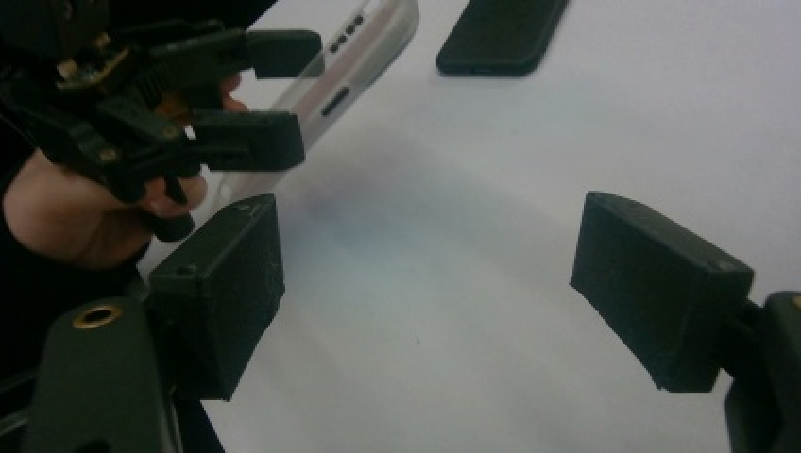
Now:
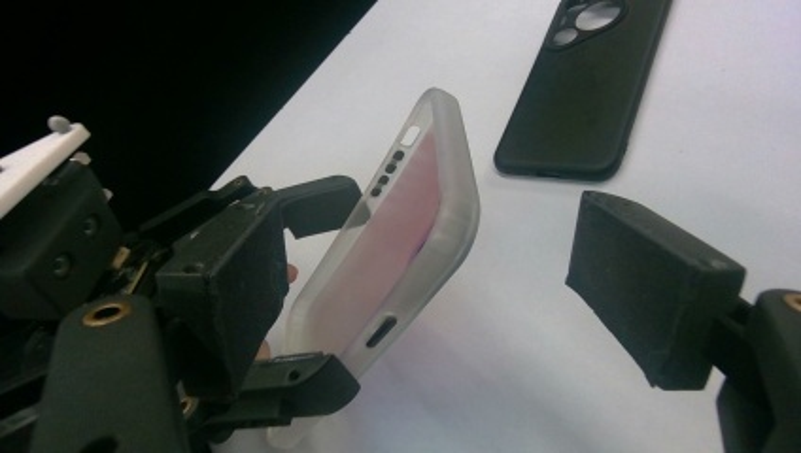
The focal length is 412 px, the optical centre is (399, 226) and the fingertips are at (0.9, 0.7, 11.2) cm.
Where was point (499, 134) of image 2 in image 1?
[443, 41]
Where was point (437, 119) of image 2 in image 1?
out of view
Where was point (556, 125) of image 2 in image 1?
[491, 30]
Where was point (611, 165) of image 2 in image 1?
[533, 59]
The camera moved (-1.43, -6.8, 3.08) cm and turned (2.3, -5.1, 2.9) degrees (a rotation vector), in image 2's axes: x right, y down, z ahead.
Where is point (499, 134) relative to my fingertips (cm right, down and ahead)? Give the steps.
Match in image 1: (443, 41)
Lens distortion: small
Corrected for the turn = (443, 41) rotated by (-2.3, 5.1, -2.9) degrees = (470, 55)
Disparity in y = 55 - 134 = -79 px
Pixels from centre = 55 - 226 = -171 px
Depth = (focal length * move down - pixels from centre * move ahead) / disparity = (412 * (-6.8) - (-171) * 3.08) / (-79) = (-2801.6 - (-526.68)) / (-79) = -2274.92 / (-79) = 28.8 cm
Right of the camera = (x - centre x) * depth / focal length = (499 - 399) * 28.8 / 412 = 7.0 cm
Down from the camera = (y - centre y) * depth / focal length = (134 - 226) * 28.8 / 412 = -6.4 cm
Offset = (right, down, depth) - fingertips = (7.0, -6.4, 28.8) - (0.9, 0.7, 11.2) = (6.1, -7.1, 17.6) cm
Between the fingers? no
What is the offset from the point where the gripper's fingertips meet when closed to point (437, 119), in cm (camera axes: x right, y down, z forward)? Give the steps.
Match in image 1: out of view, so can't triangulate
Depth by eye ~ 11.7 cm
Right of the camera = (x - centre x) * depth / focal length = (437 - 399) * 11.7 / 412 = 1.1 cm
Down from the camera = (y - centre y) * depth / focal length = (119 - 226) * 11.7 / 412 = -3.0 cm
Offset = (right, down, depth) - fingertips = (1.1, -3.0, 11.7) - (0.9, 0.7, 11.2) = (0.2, -3.7, 0.5) cm
Between the fingers? no
